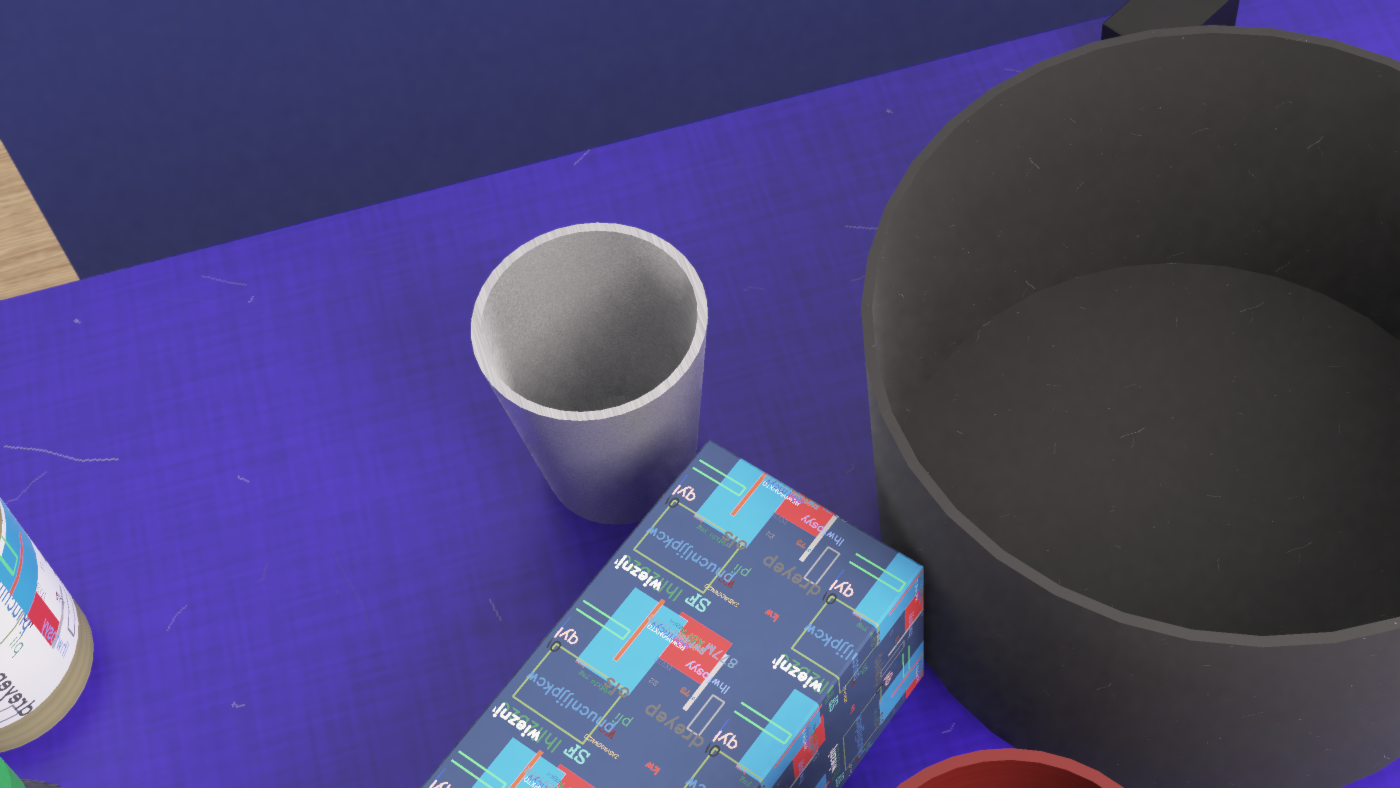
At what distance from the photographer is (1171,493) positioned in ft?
2.236

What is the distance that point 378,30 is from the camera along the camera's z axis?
3.727ft

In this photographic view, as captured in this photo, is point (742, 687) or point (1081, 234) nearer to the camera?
point (742, 687)

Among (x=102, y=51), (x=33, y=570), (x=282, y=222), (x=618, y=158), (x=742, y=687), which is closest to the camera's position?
(x=742, y=687)

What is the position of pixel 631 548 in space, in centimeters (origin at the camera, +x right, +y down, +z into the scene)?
(-1.9, 4.3, 60.9)

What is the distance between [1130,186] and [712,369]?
0.148m

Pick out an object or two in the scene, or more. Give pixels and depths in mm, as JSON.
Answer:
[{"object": "cup", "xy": [596, 354], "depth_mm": 701}]

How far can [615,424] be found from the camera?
62.8cm

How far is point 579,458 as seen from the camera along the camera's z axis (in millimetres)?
649

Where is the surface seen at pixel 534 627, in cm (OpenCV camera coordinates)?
(-5.2, 7.3, 68.0)

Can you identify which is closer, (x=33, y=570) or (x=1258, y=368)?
(x=33, y=570)

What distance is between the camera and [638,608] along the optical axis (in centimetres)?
59.9

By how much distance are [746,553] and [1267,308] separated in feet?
0.712

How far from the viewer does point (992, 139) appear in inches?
25.39

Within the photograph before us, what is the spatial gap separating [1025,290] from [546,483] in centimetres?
17.0

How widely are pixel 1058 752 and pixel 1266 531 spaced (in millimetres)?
104

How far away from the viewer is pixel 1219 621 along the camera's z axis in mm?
657

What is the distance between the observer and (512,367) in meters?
0.671
